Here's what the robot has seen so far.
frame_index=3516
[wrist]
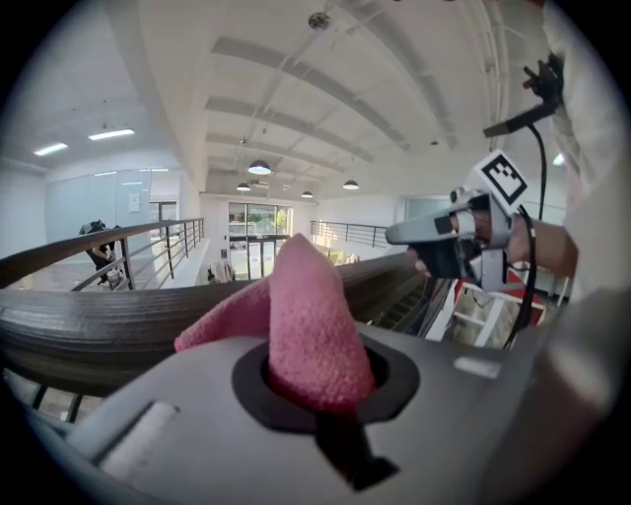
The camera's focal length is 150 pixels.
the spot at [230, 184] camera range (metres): 5.90
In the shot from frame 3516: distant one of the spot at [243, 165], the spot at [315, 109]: spot at [243, 165]
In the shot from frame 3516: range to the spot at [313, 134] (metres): 3.52
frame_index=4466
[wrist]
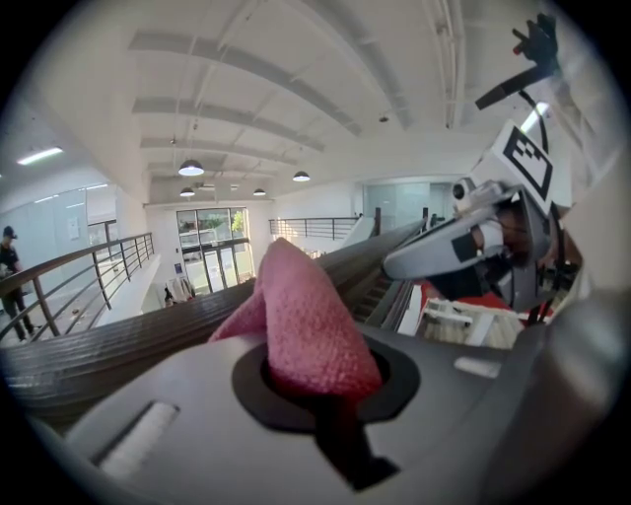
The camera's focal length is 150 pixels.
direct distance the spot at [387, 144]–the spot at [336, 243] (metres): 3.71
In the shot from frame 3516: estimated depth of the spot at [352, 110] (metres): 2.67
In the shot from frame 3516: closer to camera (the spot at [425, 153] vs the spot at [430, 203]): spot at [425, 153]
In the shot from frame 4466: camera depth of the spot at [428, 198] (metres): 4.58
